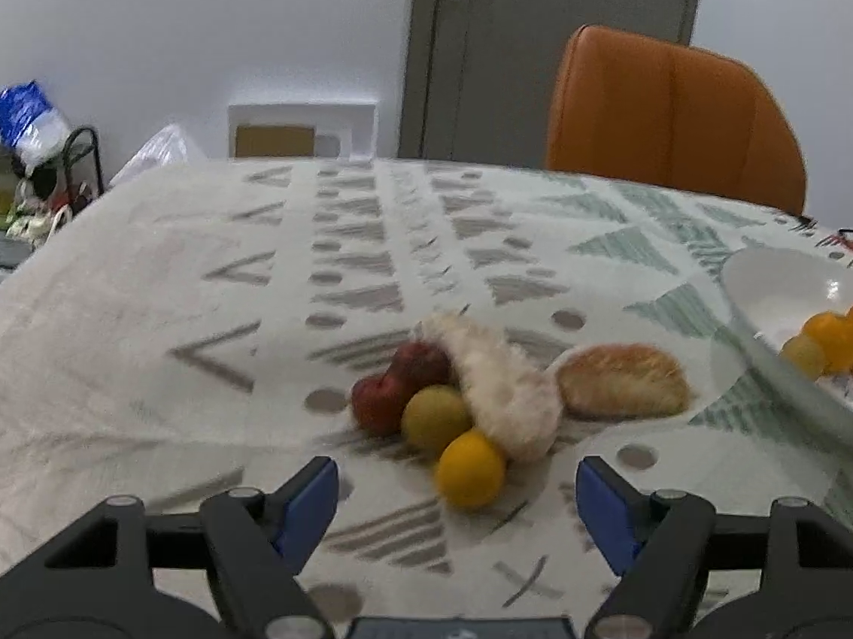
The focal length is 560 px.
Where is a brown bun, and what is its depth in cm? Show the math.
Pixel: (620, 391)
Edge pixels: (620, 342), (625, 420)
Size in pixels = √((625 - 620)² + (420 - 342)²) = 78 px
Physical size ≈ 3.6 cm
Depth = focal length × physical size / size in pixels = 560 × 3.6 / 78 = 25.8 cm
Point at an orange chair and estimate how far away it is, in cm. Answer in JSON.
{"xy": [672, 126], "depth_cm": 78.0}
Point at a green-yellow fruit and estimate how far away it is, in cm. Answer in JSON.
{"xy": [435, 419], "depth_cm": 20.2}
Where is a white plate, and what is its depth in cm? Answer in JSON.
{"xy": [766, 284], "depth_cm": 32.4}
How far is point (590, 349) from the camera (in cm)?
25.1
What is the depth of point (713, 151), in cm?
79.3
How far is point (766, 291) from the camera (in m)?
0.321
